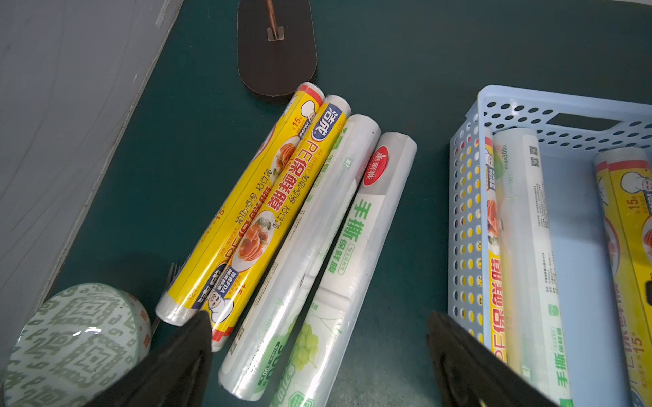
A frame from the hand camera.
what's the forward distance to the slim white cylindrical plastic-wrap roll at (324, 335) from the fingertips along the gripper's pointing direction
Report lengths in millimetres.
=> 75 mm more.
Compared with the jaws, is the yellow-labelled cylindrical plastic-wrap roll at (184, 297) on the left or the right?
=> Pretty sure it's left.
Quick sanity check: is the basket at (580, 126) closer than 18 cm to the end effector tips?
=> No.
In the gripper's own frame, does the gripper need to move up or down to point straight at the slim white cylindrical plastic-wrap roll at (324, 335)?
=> To aim directly at the slim white cylindrical plastic-wrap roll at (324, 335), the end effector must shift, in its own frame, down.
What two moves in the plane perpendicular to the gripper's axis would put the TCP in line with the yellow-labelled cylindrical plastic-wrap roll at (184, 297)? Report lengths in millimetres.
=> It's 142 mm to the left and 106 mm down in the gripper's frame.
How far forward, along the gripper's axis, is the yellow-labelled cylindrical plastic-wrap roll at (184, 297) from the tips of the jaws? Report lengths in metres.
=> 0.104 m.
